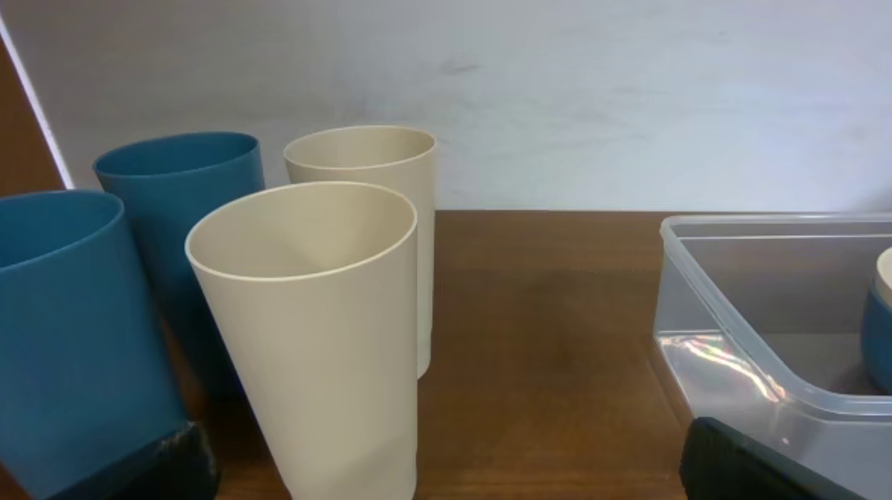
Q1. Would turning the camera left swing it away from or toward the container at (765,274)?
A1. away from

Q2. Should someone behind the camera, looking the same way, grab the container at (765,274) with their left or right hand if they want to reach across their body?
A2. left

